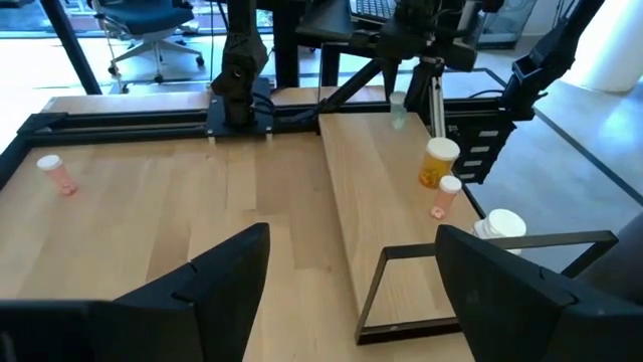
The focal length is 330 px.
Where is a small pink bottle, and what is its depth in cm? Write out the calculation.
Location: (50, 164)
Endpoints: (44, 157), (74, 191)
Apparent size = √((74 - 44)² + (191 - 157)²) = 45 px
Actual size ≈ 6.3 cm
Distance from the camera = focal length · actual size / apparent size = 330 · 6.3 / 45 = 46.2 cm
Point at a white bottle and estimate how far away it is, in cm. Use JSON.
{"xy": [503, 224], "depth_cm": 33.9}
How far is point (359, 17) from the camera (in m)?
0.926
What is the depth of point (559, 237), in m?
0.264
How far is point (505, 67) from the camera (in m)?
2.913
